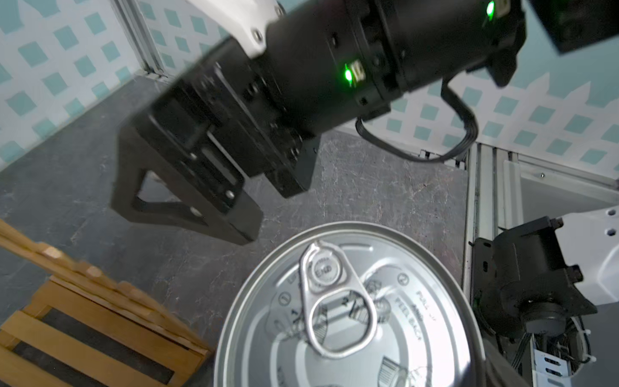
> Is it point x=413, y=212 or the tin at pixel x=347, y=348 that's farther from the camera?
Point x=413, y=212.
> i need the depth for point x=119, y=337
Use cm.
33.1 cm.
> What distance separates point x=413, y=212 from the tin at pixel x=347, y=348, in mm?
382 mm.
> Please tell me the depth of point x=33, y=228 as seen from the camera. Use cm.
44.2 cm.
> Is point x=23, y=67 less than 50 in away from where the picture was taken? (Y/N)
Y.
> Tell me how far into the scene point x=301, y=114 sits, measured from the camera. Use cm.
13.5 cm.
